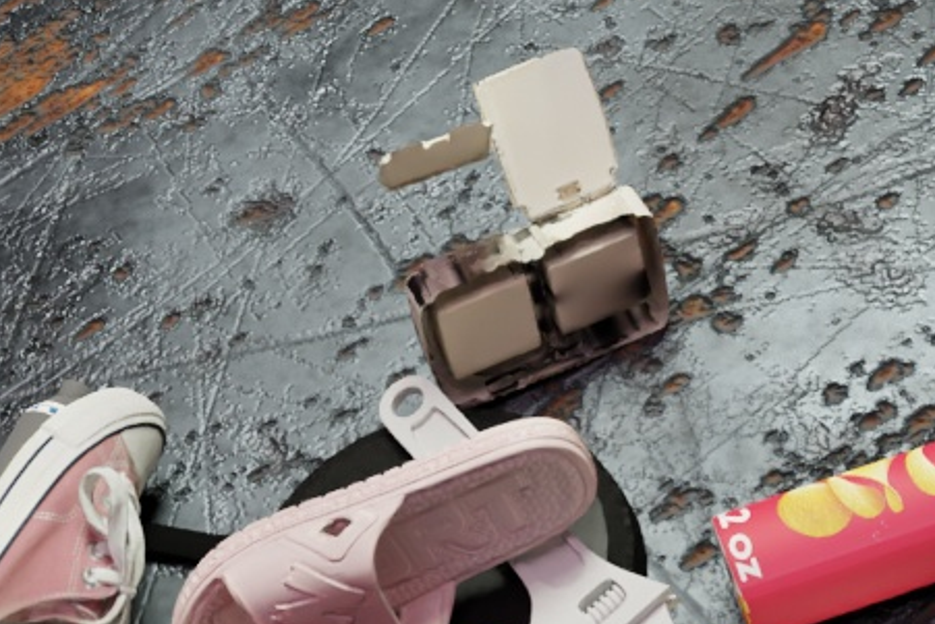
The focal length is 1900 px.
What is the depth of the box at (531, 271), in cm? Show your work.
Edges: (483, 78), (597, 358)
Real size ≈ 16.7 cm
Apparent size = √((597 - 483)² + (358 - 78)²) = 302 px
Depth = focal length × real size / apparent size = 1900 × 16.7 / 302 = 105.1 cm
